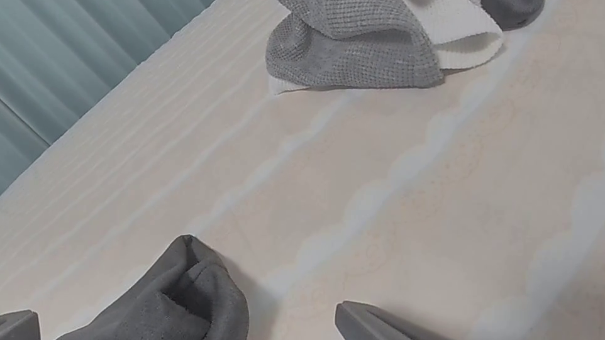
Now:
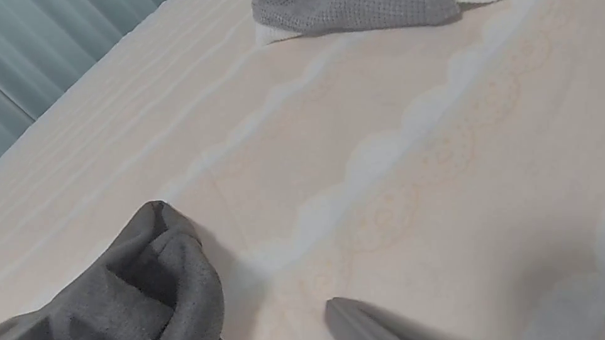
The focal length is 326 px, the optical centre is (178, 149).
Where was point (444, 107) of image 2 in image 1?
[421, 163]
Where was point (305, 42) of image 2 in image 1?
[312, 95]
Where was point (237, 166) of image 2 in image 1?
[255, 205]
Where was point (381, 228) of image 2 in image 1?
[367, 259]
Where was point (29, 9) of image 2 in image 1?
[45, 35]
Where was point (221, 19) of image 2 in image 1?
[235, 60]
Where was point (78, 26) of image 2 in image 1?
[92, 53]
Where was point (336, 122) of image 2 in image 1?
[336, 172]
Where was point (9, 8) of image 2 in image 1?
[24, 34]
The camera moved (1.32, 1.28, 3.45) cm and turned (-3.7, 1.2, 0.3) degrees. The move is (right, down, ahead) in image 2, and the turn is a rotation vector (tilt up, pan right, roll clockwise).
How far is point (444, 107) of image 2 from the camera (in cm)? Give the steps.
In image 1: (421, 163)
Lens distortion: too large to triangulate
Estimated depth ≈ 9.8 cm
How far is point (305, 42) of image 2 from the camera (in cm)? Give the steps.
In image 1: (312, 95)
Lens distortion: too large to triangulate
Estimated depth ≈ 19.8 cm
